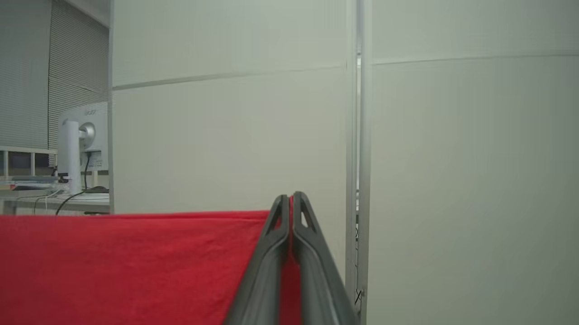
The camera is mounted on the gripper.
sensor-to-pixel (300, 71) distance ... 73.7 cm
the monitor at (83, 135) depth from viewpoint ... 104.2 cm
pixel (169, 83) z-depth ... 84.1 cm
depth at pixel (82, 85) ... 244.6 cm
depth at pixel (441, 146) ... 66.7 cm
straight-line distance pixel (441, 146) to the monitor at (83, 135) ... 148.6 cm
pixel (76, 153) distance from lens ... 105.2 cm
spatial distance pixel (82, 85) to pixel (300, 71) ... 299.5 cm
